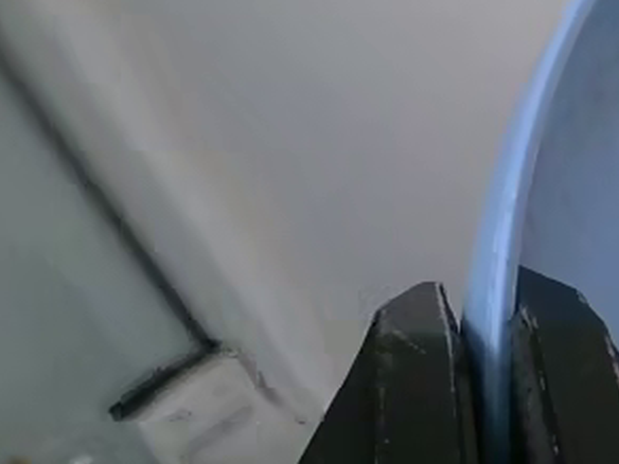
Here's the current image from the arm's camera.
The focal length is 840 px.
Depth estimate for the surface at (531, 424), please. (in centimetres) 6.9 centimetres
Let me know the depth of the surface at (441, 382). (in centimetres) 7.0 centimetres
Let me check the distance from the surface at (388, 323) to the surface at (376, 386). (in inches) 0.3 inches
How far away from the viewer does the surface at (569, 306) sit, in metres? 0.077 metres
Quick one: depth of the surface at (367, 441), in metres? 0.066 metres
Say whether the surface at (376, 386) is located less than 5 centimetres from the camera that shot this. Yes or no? No
